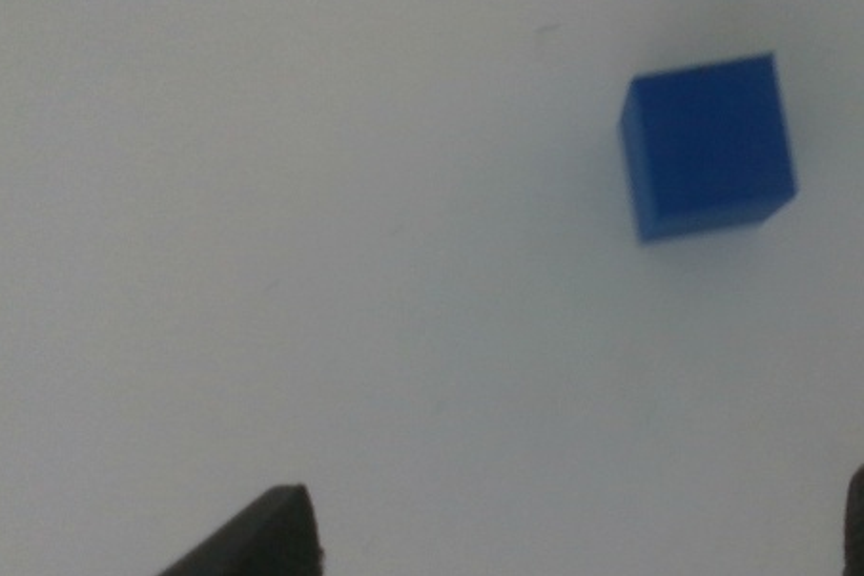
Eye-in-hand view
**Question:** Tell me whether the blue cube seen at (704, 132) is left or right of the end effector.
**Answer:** right

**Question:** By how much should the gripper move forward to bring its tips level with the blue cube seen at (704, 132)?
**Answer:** 19.6 cm

